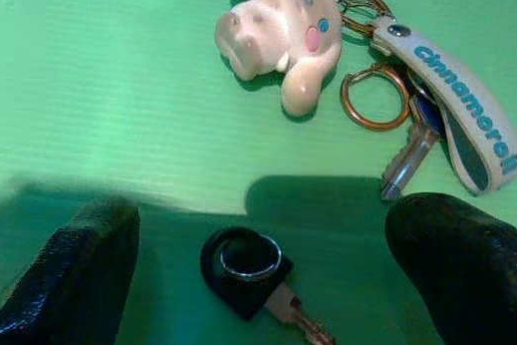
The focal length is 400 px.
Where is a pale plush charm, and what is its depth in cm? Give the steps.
Location: (272, 21)
Endpoints: (224, 14), (338, 61)
Size in the image = sqrt((338 - 224)**2 + (61 - 14)**2) = 123 px
Physical size ~ 3.7 cm
Distance from the camera = focal length * physical size / size in the image = 400 * 3.7 / 123 = 12.0 cm
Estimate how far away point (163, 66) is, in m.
0.13
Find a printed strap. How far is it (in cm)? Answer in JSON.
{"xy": [461, 112], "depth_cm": 11.2}
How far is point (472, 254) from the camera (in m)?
0.07
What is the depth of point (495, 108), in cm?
11.1
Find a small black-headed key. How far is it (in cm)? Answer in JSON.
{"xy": [247, 265], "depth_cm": 10.5}
